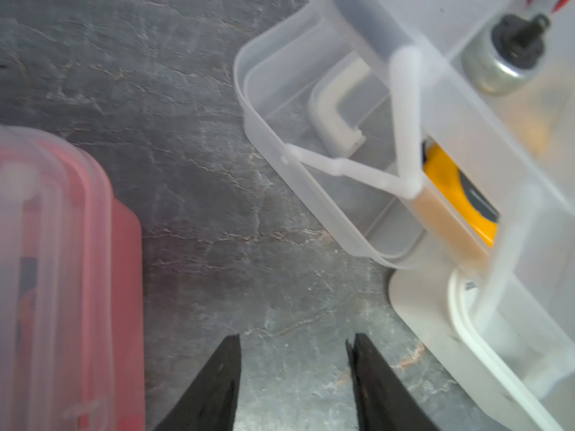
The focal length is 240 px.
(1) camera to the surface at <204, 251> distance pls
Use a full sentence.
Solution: The distance between the lens and the surface at <204, 251> is 6.7 in.
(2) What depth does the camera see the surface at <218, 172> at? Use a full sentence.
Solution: The camera sees the surface at <218, 172> at a depth of 7.2 in.
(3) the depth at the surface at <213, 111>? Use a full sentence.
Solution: In this image, the depth of the surface at <213, 111> is roughly 7.5 in.
